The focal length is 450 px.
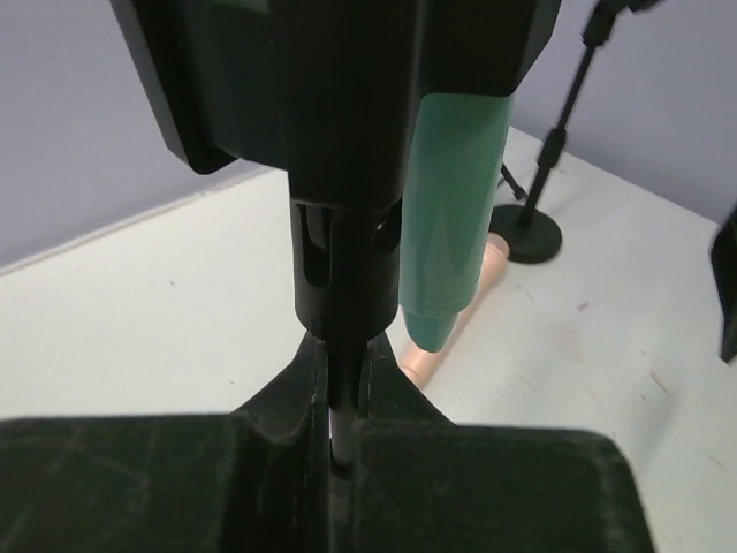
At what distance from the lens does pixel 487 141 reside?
0.11 metres

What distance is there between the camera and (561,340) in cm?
47.5

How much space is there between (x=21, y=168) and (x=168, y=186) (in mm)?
160

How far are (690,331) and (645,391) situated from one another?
11.7 centimetres

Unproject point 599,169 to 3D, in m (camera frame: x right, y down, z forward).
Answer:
(0.374, -0.184, 0.734)

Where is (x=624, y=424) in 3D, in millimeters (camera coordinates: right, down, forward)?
(232, 131, 409)

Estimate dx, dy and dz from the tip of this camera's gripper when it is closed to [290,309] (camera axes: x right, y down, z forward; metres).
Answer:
(-0.079, 0.010, 0.330)

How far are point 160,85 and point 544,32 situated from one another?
7.2 centimetres

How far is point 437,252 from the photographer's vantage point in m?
0.14

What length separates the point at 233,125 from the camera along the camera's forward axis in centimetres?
7.6

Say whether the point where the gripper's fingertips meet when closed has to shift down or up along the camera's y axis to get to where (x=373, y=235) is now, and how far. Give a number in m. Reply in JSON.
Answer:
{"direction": "up", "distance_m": 0.028}

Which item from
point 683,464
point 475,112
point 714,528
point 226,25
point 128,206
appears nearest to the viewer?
point 226,25

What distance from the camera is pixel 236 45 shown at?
65mm

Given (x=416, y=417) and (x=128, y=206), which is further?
(x=128, y=206)

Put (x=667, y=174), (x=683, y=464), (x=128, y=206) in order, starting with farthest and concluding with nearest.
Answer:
(x=667, y=174)
(x=128, y=206)
(x=683, y=464)

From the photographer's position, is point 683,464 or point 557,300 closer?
point 683,464

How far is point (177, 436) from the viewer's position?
0.03 metres

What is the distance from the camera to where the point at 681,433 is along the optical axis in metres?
0.41

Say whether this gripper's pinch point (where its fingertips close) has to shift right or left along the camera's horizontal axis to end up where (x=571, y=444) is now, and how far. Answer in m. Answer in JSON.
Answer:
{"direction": "right", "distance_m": 0.021}

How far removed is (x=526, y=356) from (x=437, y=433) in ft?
1.49

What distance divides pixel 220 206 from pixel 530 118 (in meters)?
0.58

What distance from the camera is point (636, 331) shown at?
490 millimetres

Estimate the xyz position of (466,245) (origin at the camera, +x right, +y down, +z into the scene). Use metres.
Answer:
(0.029, -0.011, 0.139)

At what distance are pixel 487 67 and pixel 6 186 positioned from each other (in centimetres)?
55.2

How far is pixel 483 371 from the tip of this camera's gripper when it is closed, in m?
0.32

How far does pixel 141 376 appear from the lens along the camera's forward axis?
41.1cm

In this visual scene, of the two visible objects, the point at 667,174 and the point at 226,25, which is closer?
the point at 226,25
